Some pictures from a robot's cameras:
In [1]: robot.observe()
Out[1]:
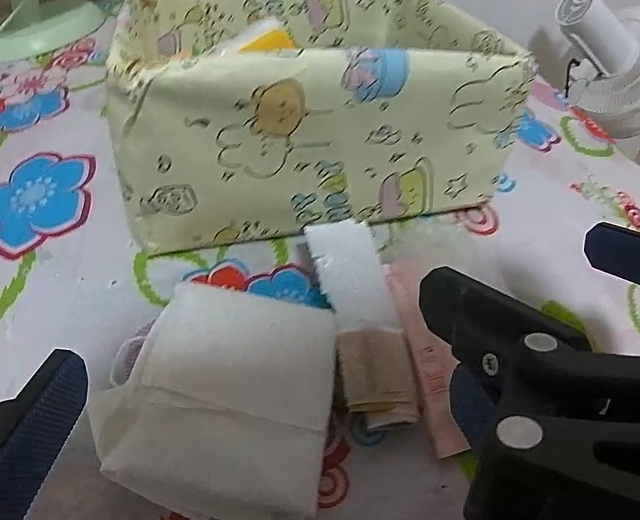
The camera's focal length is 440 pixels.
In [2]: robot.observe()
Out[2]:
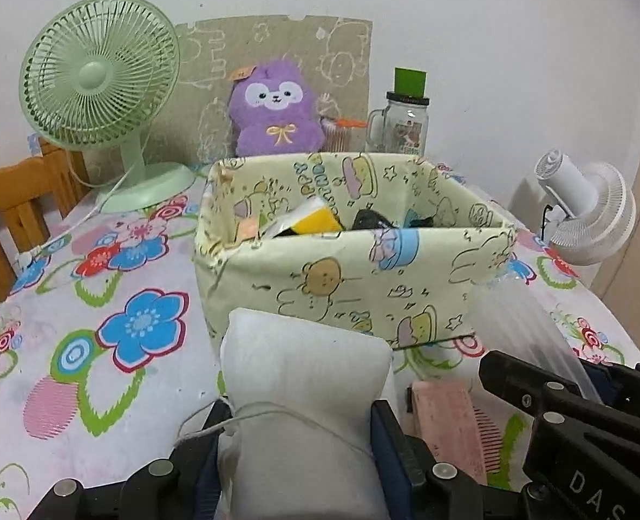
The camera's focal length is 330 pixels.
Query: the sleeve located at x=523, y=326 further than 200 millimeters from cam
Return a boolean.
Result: false
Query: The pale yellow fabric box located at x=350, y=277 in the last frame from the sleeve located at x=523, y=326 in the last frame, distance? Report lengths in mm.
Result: 88 millimeters
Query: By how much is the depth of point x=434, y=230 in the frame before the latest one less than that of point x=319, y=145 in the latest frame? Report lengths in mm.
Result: 281 millimeters
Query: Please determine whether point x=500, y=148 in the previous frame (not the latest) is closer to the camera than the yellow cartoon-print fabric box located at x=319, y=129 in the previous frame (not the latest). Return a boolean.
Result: false
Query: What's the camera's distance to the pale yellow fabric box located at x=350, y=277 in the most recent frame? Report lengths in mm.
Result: 169 millimeters
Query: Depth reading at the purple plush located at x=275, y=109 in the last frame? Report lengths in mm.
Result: 474 millimeters
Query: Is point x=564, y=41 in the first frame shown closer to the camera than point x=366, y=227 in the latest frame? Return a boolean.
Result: false
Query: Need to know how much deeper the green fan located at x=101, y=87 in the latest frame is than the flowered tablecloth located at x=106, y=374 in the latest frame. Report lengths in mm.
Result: 96 millimeters
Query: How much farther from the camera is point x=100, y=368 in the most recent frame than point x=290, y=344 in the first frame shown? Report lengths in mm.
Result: 39 millimeters
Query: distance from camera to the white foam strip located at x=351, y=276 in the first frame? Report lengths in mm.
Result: 188 millimeters
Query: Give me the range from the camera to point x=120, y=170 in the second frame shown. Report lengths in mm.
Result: 552 millimeters
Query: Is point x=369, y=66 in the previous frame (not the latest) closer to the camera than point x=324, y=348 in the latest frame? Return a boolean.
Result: false
